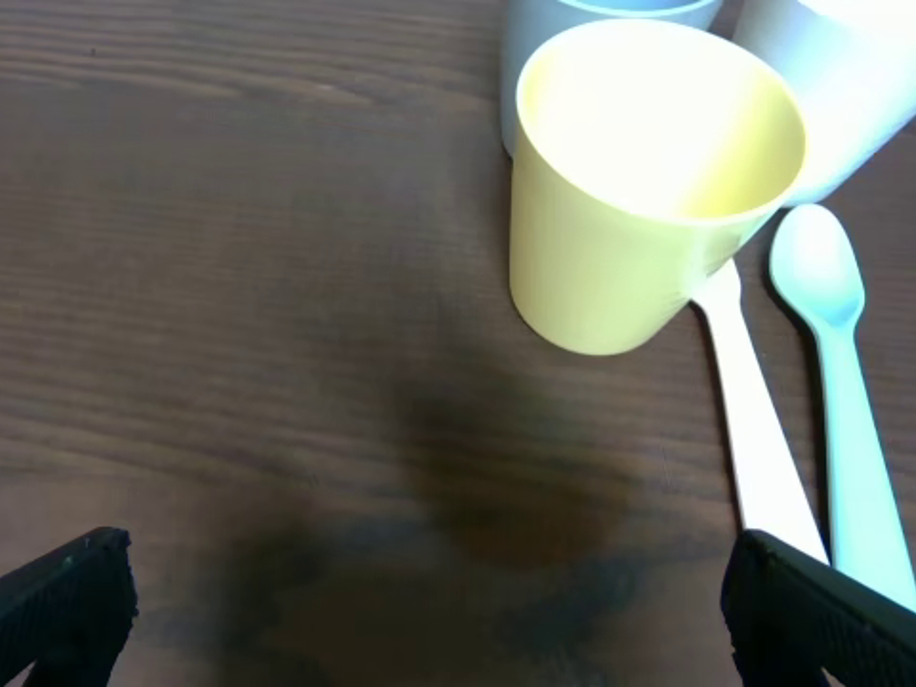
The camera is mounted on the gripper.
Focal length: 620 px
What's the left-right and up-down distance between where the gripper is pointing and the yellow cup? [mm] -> 80 to the right, then 39 up
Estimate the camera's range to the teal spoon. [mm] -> 228
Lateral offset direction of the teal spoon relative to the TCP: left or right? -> right
